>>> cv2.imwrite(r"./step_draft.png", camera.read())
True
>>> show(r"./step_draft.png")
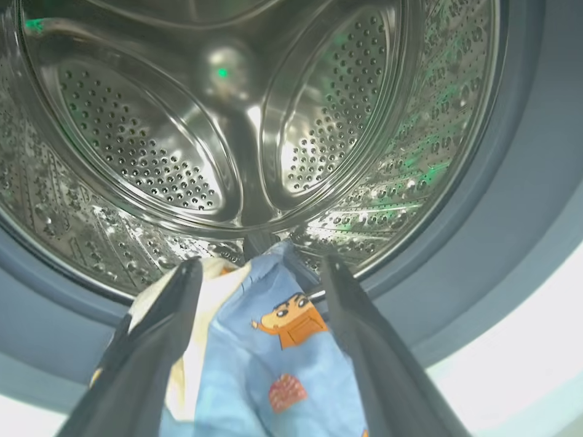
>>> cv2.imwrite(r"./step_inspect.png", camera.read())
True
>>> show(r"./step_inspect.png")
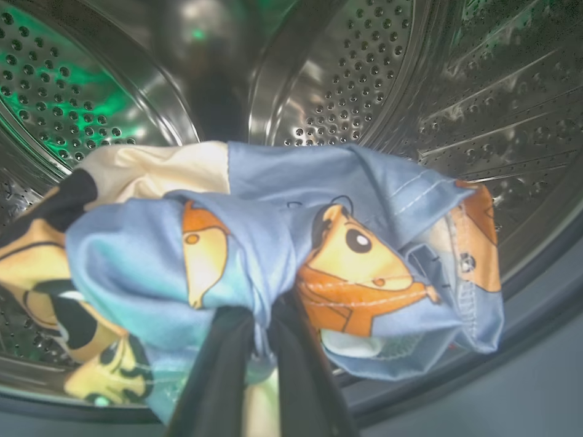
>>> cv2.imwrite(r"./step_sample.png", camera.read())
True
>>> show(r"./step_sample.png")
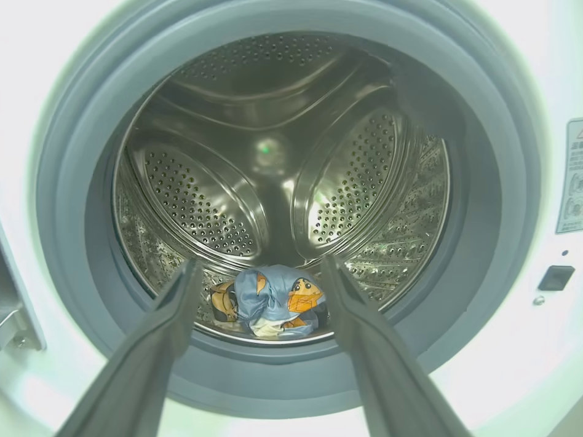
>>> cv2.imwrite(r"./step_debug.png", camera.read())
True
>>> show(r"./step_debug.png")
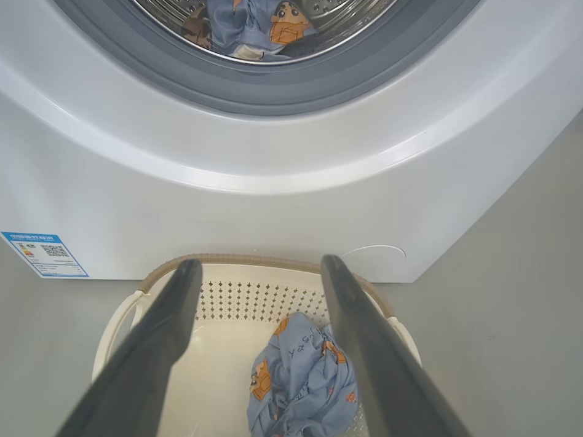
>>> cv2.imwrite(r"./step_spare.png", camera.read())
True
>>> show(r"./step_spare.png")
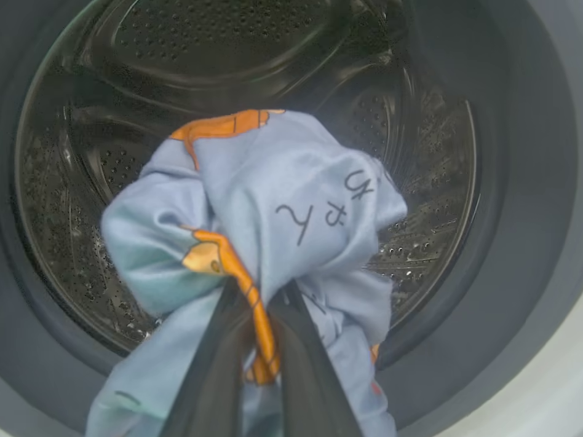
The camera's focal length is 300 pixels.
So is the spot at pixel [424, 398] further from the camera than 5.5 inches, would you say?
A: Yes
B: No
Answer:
A: Yes
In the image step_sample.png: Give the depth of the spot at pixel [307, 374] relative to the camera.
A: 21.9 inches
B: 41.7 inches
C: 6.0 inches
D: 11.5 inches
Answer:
D: 11.5 inches
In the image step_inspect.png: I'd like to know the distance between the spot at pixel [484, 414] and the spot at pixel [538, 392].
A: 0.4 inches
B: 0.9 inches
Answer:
B: 0.9 inches
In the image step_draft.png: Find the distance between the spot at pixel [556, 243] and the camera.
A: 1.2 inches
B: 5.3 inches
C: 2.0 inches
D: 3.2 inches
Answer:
B: 5.3 inches
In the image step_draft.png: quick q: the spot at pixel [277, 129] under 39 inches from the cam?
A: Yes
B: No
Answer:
A: Yes
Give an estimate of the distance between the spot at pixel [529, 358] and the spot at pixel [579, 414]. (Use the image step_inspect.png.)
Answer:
0.9 inches
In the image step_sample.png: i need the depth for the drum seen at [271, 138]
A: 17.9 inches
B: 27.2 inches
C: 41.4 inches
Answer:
A: 17.9 inches
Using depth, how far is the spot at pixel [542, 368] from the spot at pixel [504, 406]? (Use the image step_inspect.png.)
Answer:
0.8 inches
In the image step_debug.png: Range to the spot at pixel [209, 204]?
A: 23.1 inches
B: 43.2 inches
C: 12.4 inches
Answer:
C: 12.4 inches
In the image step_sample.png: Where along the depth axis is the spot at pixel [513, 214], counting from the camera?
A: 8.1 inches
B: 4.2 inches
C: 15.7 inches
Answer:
A: 8.1 inches
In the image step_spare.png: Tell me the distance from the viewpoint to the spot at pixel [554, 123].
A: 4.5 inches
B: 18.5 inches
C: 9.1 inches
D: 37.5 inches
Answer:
A: 4.5 inches
